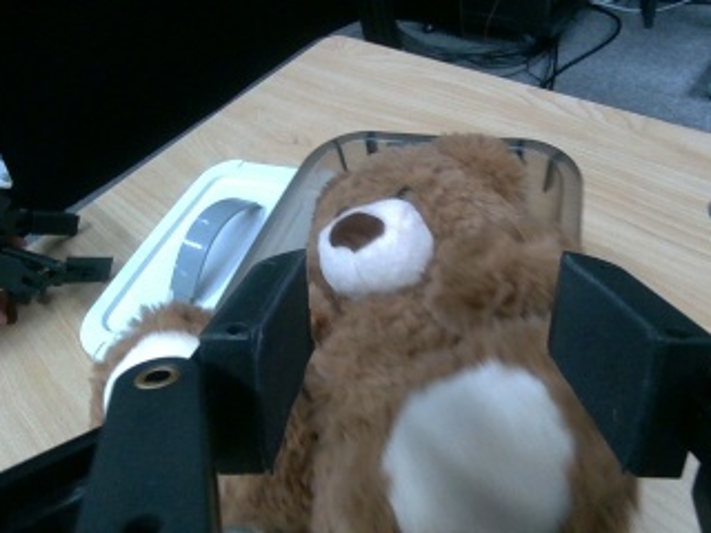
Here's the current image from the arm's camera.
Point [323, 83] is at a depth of 60.8cm.
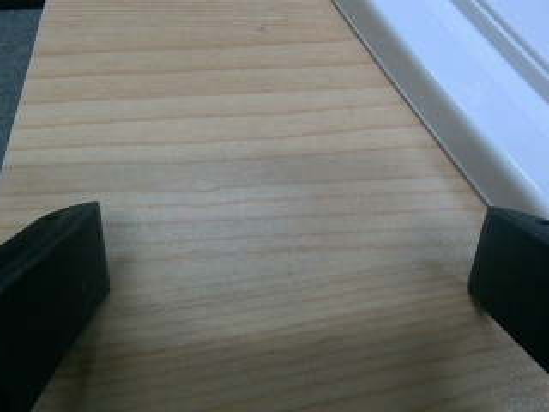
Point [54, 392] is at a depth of 8.2cm.
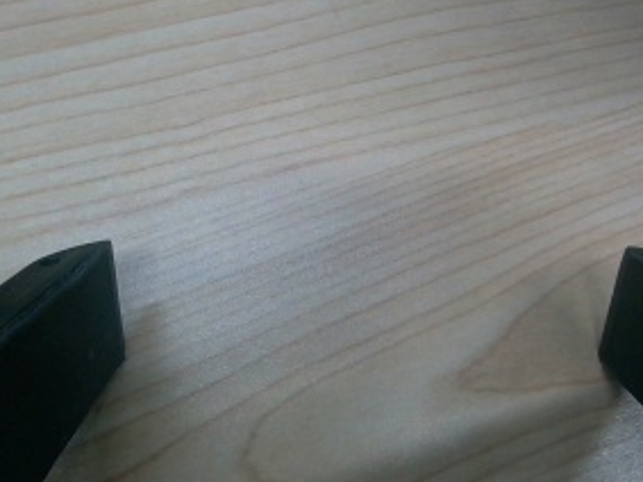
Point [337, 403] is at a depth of 9.2cm.
